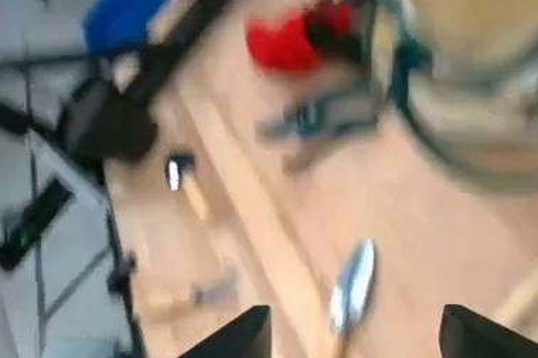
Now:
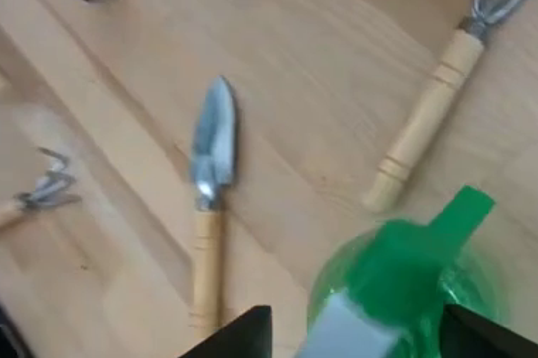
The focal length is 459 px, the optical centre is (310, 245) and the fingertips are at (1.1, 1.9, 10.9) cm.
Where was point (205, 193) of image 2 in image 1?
[336, 319]
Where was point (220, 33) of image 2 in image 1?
[376, 209]
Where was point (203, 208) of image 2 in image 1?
[333, 330]
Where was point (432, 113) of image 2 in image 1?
[522, 302]
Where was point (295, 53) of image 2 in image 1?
[428, 234]
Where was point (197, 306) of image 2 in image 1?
out of view
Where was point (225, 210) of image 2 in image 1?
[349, 337]
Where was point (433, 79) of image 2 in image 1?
[527, 278]
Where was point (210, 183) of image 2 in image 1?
[342, 312]
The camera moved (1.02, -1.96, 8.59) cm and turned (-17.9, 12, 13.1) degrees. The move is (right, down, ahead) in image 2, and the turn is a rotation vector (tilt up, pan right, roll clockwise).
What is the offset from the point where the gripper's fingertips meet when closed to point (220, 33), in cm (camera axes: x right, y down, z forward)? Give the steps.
Same point in image 1: (376, 209)
Lens distortion: small
Corrected for the turn = (376, 209) rotated by (17.9, -12, -13.1) degrees = (253, 53)
Disparity in x = 253 - 220 = 33 px
Pixels from centre = 253 - 310 = -57 px
Depth = (focal length · move right - pixels from centre · move ahead) / disparity = (459 · 1.02 - (-57) · 8.59) / 33 = (468.18 - (-489.63)) / 33 = 957.81 / 33 = 29.0 cm
Right of the camera = (x - centre x) · depth / focal length = (220 - 310) · 29.0 / 459 = -5.7 cm
Down from the camera = (y - centre y) · depth / focal length = (33 - 245) · 29.0 / 459 = -13.4 cm
From the fingertips = (right, down, depth) - fingertips = (-5.7, -13.4, 29.0) - (1.1, 1.9, 10.9) = (-6.8, -15.3, 18.1) cm
If I closed now, would that point be between the fingertips? no
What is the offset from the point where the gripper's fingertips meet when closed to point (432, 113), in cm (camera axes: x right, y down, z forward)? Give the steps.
Same point in image 1: (522, 302)
Lens distortion: small, but the shift is too small to rely on once the turn is undone
Estimated depth ≈ 21.6 cm
Right of the camera = (x - centre x) · depth / focal length = (432 - 310) · 21.6 / 459 = 5.7 cm
Down from the camera = (y - centre y) · depth / focal length = (113 - 245) · 21.6 / 459 = -6.2 cm
From the fingertips = (right, down, depth) - fingertips = (5.7, -6.2, 21.6) - (1.1, 1.9, 10.9) = (4.6, -8.1, 10.7) cm
If I closed now, would that point be between the fingertips? no
